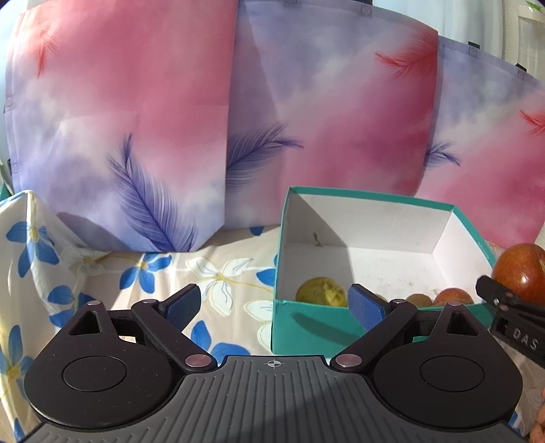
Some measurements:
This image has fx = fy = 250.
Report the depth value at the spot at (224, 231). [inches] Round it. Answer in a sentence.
The z-distance from the camera to the spot at (224, 231) is 17 inches.
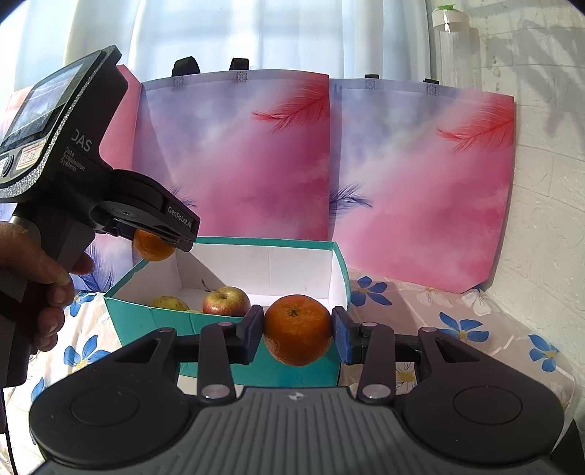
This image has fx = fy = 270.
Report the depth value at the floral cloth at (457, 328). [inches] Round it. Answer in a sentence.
The z-distance from the camera to the floral cloth at (457, 328) is 15 inches.
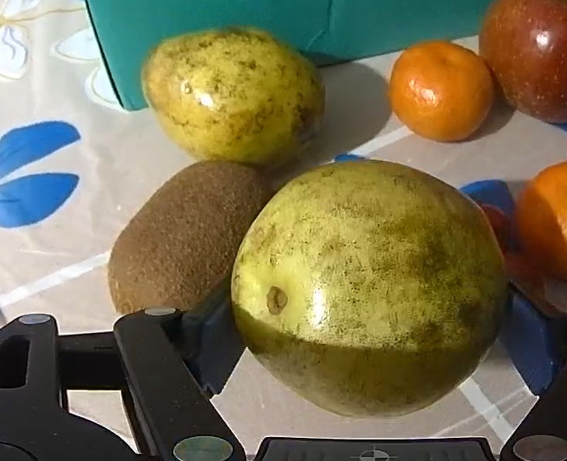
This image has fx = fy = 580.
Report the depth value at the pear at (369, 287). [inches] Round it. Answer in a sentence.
The z-distance from the camera to the pear at (369, 287) is 4 inches.
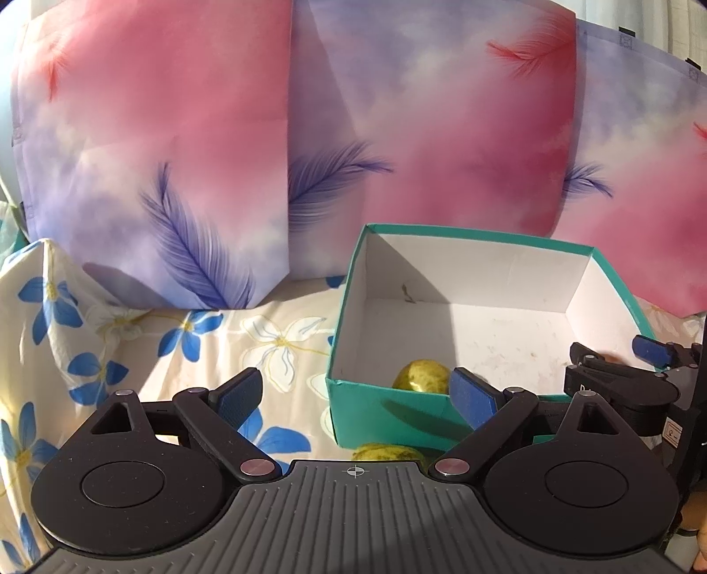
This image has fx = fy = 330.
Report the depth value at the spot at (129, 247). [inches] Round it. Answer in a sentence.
The z-distance from the camera to the spot at (129, 247) is 14 inches.
